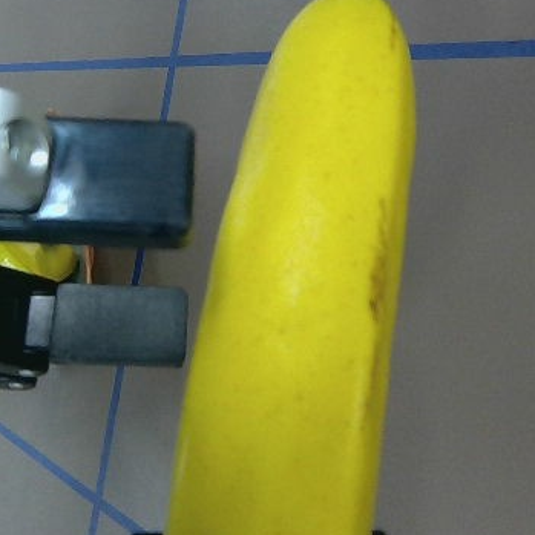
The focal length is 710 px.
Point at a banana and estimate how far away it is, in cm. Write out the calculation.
Position in the image: (288, 384)
Opposite edges: (213, 263), (397, 286)
Size in the image = √((397 − 213)² + (286 − 263)²) = 185 px
Real size ≈ 3.8 cm
Distance = focal length × real size ÷ size in the image = 710 × 3.8 ÷ 185 = 14.6 cm
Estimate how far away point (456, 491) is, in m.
0.402
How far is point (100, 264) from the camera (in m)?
0.675
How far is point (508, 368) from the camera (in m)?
0.390
